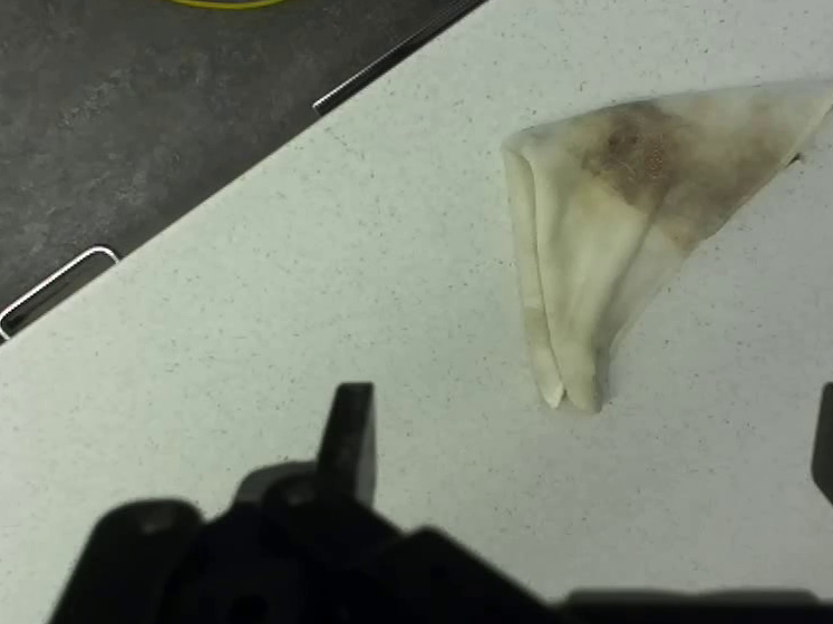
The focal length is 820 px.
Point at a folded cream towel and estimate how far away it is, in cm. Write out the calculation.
Location: (635, 204)
Edges: (544, 123), (698, 245)
Size in the image = √((698 - 544)² + (245 - 123)²) = 196 px
Actual size ≈ 13.0 cm
Distance = focal length · actual size / size in the image = 820 · 13.0 / 196 = 54.4 cm
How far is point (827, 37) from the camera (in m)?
0.51
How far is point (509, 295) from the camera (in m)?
0.54
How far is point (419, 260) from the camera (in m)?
0.53
